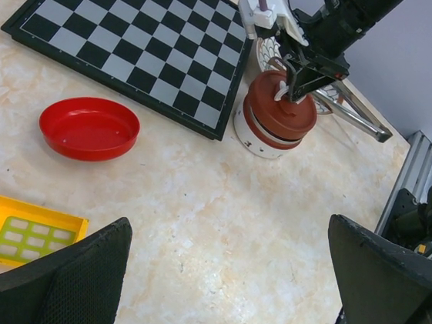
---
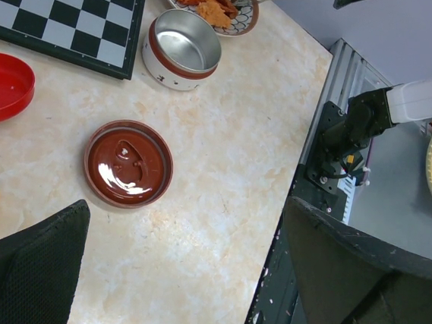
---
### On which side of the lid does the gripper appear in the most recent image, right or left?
right

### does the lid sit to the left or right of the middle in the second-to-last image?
right

